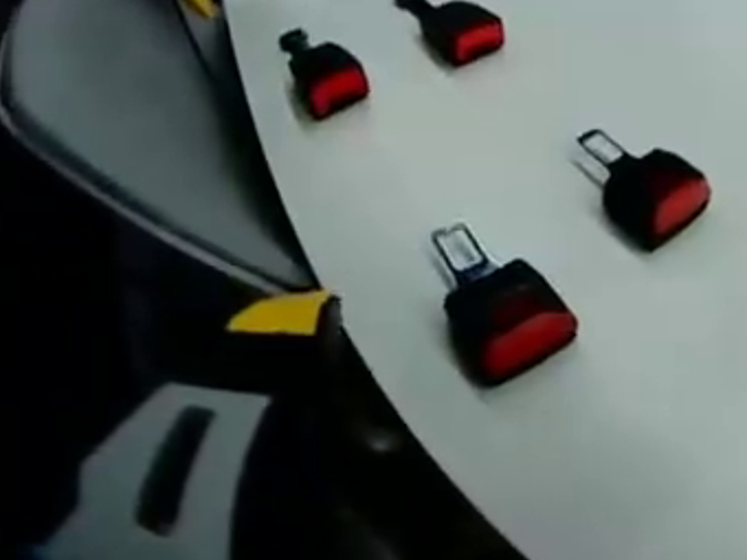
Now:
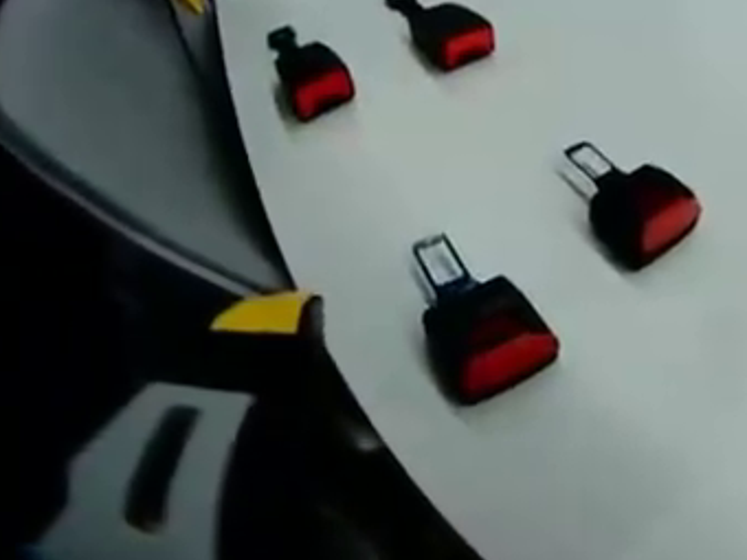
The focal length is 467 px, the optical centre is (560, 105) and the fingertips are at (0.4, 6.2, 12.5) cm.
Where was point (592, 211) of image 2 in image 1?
[605, 196]
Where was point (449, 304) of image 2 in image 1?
[469, 288]
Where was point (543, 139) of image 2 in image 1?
[555, 128]
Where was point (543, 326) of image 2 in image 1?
[562, 305]
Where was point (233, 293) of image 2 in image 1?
[256, 287]
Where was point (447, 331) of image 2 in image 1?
[468, 315]
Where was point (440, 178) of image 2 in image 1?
[456, 169]
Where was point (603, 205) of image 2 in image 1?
[615, 189]
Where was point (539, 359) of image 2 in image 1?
[559, 338]
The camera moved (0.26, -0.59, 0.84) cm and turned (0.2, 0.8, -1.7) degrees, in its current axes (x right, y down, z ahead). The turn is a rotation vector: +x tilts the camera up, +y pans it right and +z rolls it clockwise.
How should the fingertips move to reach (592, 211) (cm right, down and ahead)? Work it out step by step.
Same point in image 1: (605, 196)
Lens distortion: too large to triangulate
Depth by eye ≈ 25.8 cm
Right of the camera = (x − centre x) × depth / focal length = (592 − 560) × 25.8 / 467 = 1.8 cm
Down from the camera = (y − centre y) × depth / focal length = (211 − 105) × 25.8 / 467 = 5.9 cm
From the fingertips = (right, down, depth) − fingertips = (1.8, 5.9, 25.8) − (0.4, 6.2, 12.5) = (1.4, -0.3, 13.3) cm
Would the fingertips close on that exact spot? no
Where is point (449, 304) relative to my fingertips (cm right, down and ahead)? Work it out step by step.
Same point in image 1: (469, 288)
Lens distortion: too large to triangulate
Depth by eye ≈ 19.0 cm
Right of the camera ≈ -5.0 cm
Down from the camera ≈ 8.9 cm
From the fingertips = (right, down, depth) − fingertips = (-5.0, 8.9, 19.0) − (0.4, 6.2, 12.5) = (-5.4, 2.7, 6.5) cm
Would the fingertips close on that exact spot? no
